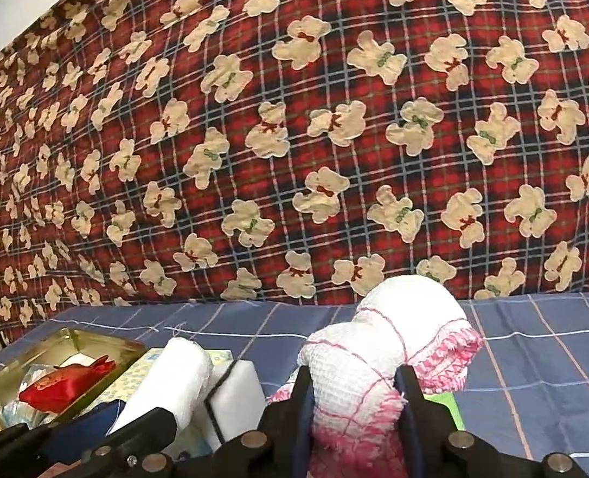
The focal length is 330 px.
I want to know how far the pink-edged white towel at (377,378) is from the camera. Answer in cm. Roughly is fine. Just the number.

9

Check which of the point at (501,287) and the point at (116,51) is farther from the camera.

point at (116,51)

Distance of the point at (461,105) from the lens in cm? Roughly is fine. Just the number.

36

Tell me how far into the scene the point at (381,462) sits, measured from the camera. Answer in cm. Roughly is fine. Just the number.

8

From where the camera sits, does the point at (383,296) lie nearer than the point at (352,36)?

Yes.

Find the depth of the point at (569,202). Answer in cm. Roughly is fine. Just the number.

33

